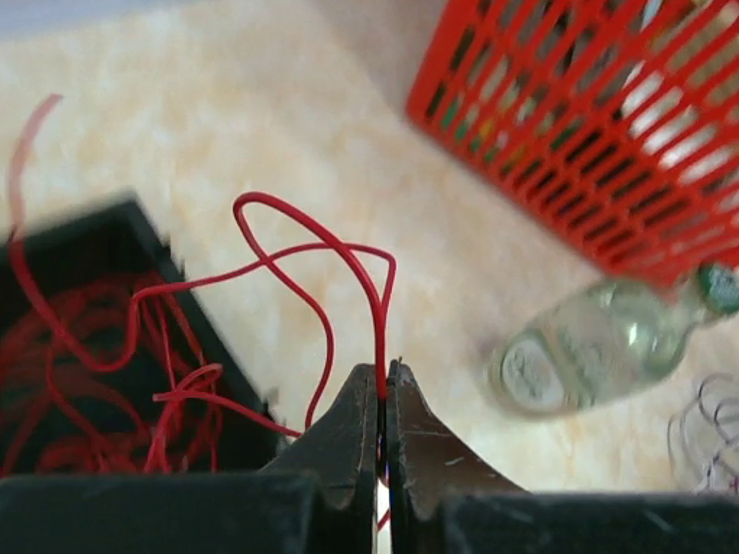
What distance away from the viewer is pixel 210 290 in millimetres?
346

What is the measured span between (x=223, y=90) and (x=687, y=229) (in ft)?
1.12

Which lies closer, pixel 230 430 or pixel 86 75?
pixel 230 430

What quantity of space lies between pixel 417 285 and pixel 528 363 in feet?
0.34

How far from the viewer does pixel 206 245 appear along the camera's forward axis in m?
0.36

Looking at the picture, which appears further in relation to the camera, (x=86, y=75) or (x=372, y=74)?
(x=372, y=74)

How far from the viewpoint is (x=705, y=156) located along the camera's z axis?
1.100 ft

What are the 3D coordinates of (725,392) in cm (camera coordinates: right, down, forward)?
(29.9, 9.7, 46.0)

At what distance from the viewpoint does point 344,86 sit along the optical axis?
1.500 feet

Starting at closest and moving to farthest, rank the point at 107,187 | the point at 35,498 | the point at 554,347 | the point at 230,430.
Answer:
the point at 35,498
the point at 230,430
the point at 554,347
the point at 107,187

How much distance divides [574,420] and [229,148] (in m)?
0.31

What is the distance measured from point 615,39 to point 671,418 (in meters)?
0.28

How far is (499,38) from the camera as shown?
14.16 inches

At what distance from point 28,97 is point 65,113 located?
23 millimetres

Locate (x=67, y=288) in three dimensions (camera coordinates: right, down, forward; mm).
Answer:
(-150, 6, 282)

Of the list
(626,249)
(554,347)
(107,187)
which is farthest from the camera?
(626,249)

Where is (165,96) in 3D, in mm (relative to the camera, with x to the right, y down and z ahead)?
(-140, -124, 395)

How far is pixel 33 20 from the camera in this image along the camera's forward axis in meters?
0.39

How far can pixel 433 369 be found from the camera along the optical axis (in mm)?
374

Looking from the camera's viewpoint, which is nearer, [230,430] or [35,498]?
[35,498]

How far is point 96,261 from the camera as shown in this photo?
0.910ft

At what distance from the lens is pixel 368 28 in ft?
1.63

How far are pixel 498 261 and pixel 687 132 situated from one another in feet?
0.51
